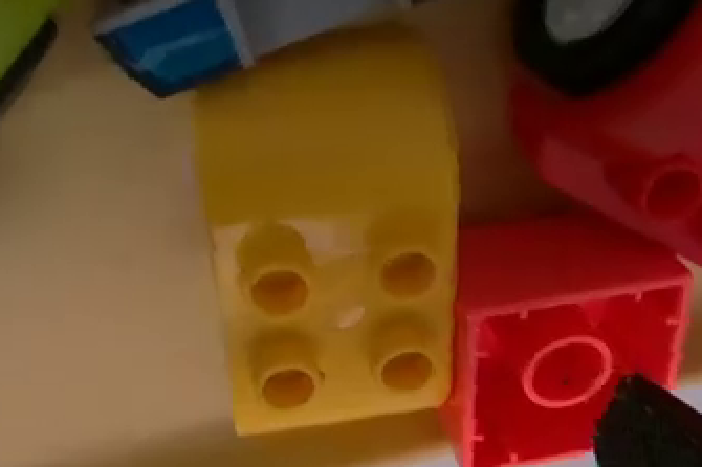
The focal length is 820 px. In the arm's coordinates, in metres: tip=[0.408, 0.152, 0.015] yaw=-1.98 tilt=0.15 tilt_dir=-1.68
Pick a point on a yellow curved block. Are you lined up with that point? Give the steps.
Yellow curved block: pixel (332, 231)
Where the gripper would land: (272, 341)
Offset right in the picture ≈ 0.007 m
Offset up in the picture ≈ 0.016 m
Picture right, in the arm's axes = (cos(yaw), sin(yaw)) = (cos(-1.98), sin(-1.98)) = (-0.398, -0.917)
Picture up, in the arm's axes = (-sin(yaw), cos(yaw)) = (0.917, -0.398)
Move = offset right × picture right + offset up × picture up = 0.007 × (-0.398, -0.917) + 0.016 × (0.917, -0.398) = (0.012, -0.013) m
New position = tip + move = (0.408, 0.152) + (0.012, -0.013) = (0.420, 0.139) m
Length of the move = √(0.012² + (-0.013)²) = 0.018 m
Lined up (within 0.02 m)? 0.018 < 0.02, so yes
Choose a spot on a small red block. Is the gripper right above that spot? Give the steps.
Small red block: pixel (568, 344)
Where the gripper would land: (272, 341)
Offset right in the picture ≈ 0.042 m
Offset up in the picture ≈ -0.006 m
Picture right, in the arm's axes = (cos(yaw), sin(yaw)) = (cos(-1.98), sin(-1.98)) = (-0.398, -0.917)
Picture up, in the arm's axes = (-sin(yaw), cos(yaw)) = (0.917, -0.398)
Move = offset right × picture right + offset up × picture up = 0.042 × (-0.398, -0.917) + (-0.006) × (0.917, -0.398) = (-0.022, -0.036) m
New position = tip + move = (0.408, 0.152) + (-0.022, -0.036) = (0.386, 0.116) m
Length of the move = √((-0.022)² + (-0.036)²) = 0.042 m
Lined up (within 0.02 m)? 0.042 ≥ 0.02, so no
